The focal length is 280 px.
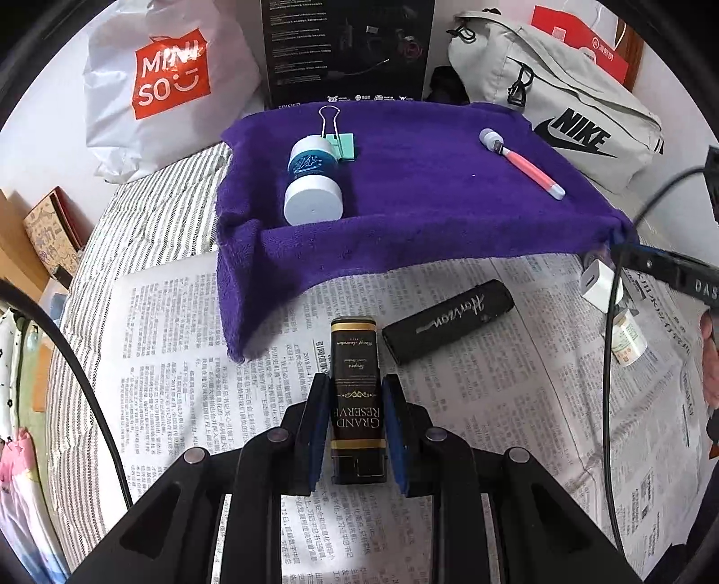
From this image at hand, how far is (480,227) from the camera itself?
140 mm

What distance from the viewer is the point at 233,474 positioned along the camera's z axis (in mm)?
67

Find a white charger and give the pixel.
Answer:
(600, 285)

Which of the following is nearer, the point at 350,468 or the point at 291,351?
the point at 350,468

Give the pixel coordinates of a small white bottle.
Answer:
(628, 337)

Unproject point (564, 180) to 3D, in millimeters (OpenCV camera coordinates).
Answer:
(228, -144, 210)

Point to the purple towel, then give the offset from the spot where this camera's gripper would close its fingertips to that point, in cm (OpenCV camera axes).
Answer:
(404, 215), offset (2.6, -8.4, 0.3)

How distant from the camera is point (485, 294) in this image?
5.53 inches

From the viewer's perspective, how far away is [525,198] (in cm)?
20.3

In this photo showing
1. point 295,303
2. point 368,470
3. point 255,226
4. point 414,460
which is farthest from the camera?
point 295,303

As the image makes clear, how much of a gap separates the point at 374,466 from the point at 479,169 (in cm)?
26.2

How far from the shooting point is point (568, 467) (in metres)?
0.097

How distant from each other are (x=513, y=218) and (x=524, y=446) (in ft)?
0.421

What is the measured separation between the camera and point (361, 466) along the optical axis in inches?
3.98

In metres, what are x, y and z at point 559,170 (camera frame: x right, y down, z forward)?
(0.227, -0.157, 0.212)

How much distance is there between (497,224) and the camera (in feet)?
0.456

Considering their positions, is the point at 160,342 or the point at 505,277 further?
the point at 505,277

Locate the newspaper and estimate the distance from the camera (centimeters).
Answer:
(202, 359), 13.0 centimeters

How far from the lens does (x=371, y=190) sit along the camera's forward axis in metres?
0.194

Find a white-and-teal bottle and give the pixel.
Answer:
(312, 180)

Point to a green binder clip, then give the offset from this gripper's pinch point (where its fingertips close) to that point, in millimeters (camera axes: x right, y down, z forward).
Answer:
(342, 139), offset (-11, -186, 77)

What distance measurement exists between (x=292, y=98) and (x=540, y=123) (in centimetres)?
32.9

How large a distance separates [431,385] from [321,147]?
16.8cm
